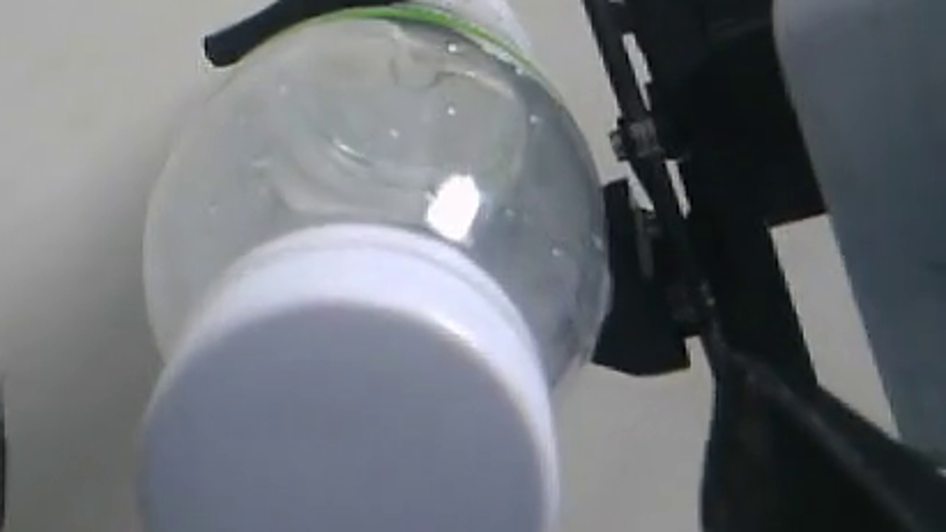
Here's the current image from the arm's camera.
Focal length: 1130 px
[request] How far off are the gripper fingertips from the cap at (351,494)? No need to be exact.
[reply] Straight-line range from the fingertips to the cap at (351,494): 1 centimeter.
